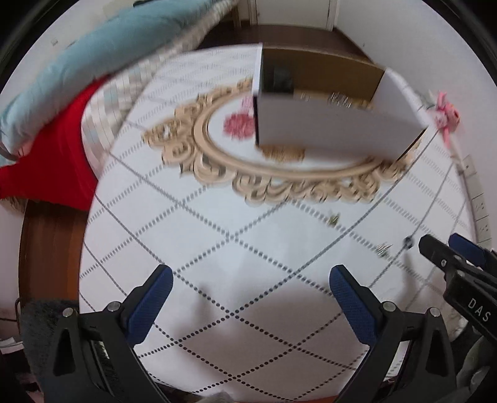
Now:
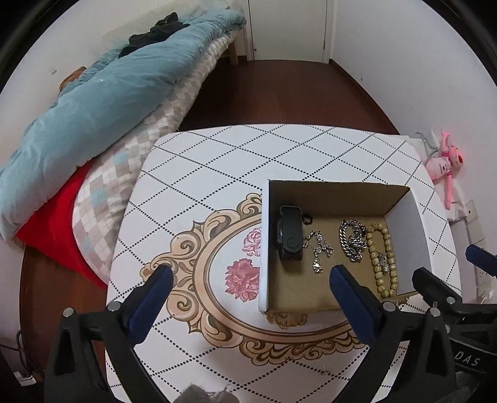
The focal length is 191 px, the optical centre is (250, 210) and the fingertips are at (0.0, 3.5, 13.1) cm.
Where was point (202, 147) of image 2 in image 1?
[207, 58]
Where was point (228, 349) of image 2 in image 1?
[219, 186]
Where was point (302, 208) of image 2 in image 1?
[294, 78]
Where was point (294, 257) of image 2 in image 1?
[285, 90]
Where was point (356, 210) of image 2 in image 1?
[343, 89]
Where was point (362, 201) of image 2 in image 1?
[347, 79]
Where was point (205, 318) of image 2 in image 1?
[199, 158]
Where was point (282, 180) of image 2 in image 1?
[275, 49]
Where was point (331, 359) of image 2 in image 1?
[336, 207]
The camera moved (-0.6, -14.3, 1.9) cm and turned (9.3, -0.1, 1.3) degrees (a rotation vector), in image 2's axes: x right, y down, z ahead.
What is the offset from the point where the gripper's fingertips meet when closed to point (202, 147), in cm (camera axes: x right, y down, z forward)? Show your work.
Match in image 1: (207, 58)
Lens distortion: too large to triangulate
Estimated depth ≈ 30.9 cm
Right of the camera ≈ -8.2 cm
Down from the camera ≈ -10.9 cm
Offset = (right, down, depth) - fingertips = (-8.2, -10.9, 30.9) - (0.0, 3.5, 13.1) = (-8.2, -14.4, 17.8) cm
Is that point where the fingertips would close? no
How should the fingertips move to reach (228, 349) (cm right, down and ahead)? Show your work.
Match in image 1: (219, 186)
Lens distortion: too large to triangulate
Estimated depth ≈ 16.5 cm
Right of the camera ≈ -2.4 cm
Down from the camera ≈ 15.0 cm
Offset = (right, down, depth) - fingertips = (-2.4, 15.0, 16.5) - (0.0, 3.5, 13.1) = (-2.4, 11.5, 3.4) cm
Is that point where the fingertips would close? no
